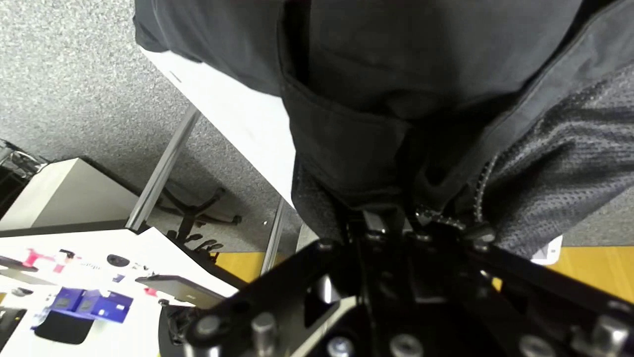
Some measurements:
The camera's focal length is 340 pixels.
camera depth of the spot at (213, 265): 4.0ft
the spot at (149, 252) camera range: 3.5ft
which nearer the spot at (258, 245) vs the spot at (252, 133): the spot at (252, 133)
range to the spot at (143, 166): 6.8ft
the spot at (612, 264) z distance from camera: 6.1ft
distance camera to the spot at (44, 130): 6.3ft
